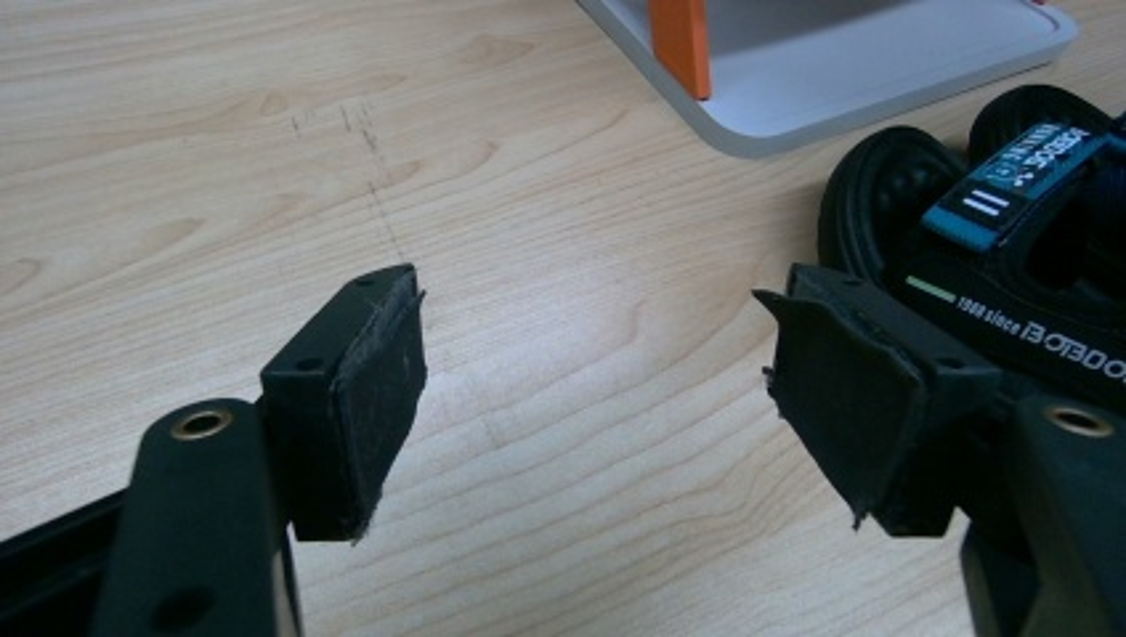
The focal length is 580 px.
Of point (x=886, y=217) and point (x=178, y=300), point (x=178, y=300) is lower.
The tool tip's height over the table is 0.080 m.
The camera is 0.167 m above the table.
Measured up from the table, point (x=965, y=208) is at 0.054 m.
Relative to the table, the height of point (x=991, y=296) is 0.045 m.
